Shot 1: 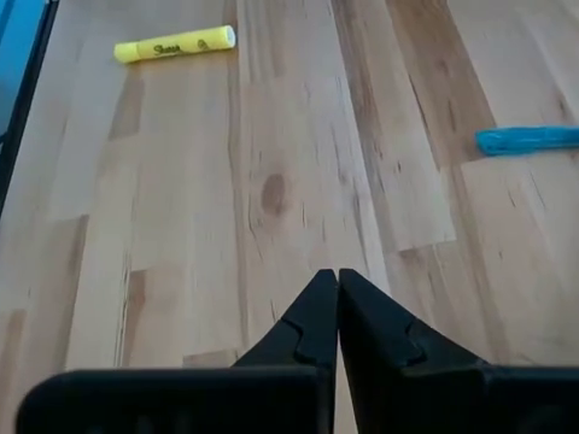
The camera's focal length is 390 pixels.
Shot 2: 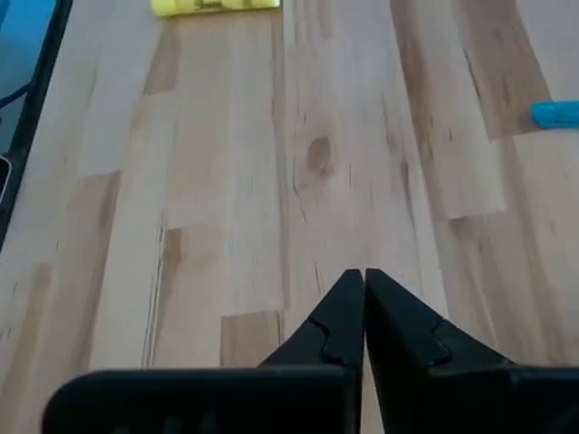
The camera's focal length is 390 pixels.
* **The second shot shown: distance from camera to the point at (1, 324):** 28.5 centimetres
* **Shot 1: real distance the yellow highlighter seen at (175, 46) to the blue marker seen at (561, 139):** 31.2 centimetres
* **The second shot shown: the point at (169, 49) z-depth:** 35.5 centimetres
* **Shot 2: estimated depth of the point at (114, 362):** 24.8 centimetres
